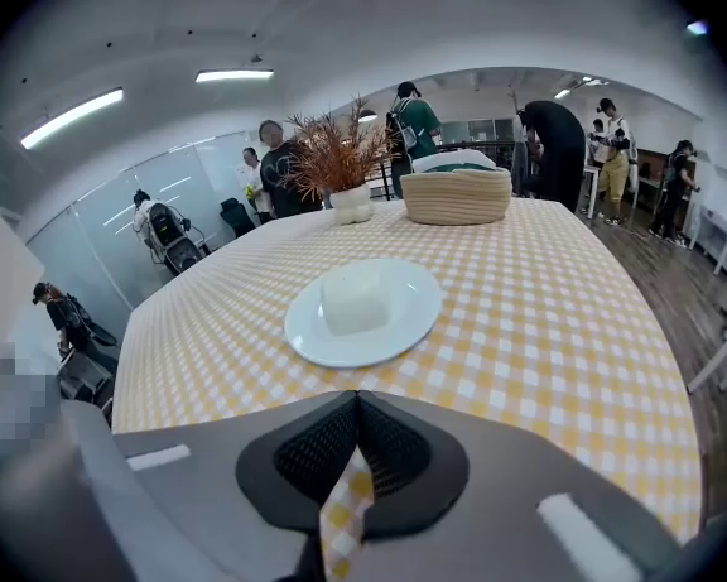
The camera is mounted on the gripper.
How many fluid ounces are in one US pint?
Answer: 16 fluid ounces
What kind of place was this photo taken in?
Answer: It is a large indoor room with ceiling lights and several people in the background.
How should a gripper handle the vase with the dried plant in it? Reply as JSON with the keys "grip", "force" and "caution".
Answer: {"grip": "hold the body of the vase, not the stems", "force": "gentle but firm", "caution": "keep it upright and avoid brushing the brittle stems"}
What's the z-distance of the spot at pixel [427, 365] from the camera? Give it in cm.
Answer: 12.3 centimeters
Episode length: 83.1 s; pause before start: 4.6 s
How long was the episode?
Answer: 83.1 s
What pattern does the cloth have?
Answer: Yellow and white checks
